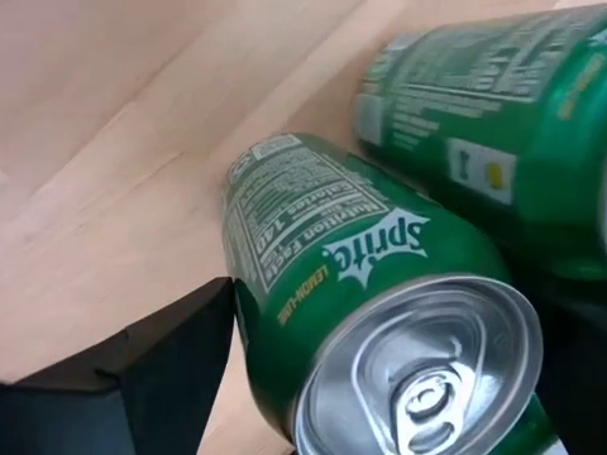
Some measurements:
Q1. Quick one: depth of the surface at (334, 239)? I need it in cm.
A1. 8.7cm

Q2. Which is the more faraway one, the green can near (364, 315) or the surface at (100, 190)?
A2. The surface at (100, 190)

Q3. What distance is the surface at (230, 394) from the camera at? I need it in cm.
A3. 22.5cm

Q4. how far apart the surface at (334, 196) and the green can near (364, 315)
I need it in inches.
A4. 1.4in

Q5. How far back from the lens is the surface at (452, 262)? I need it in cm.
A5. 7.7cm

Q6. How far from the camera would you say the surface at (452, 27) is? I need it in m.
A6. 0.140m

